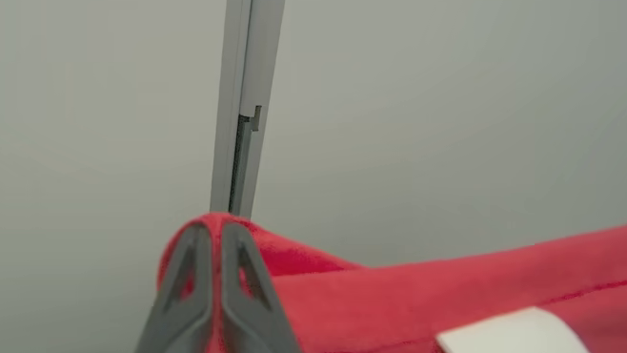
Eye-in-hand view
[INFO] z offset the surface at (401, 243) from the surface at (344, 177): 123 mm
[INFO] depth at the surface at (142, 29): 483 mm
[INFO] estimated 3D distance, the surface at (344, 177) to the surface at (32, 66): 440 mm
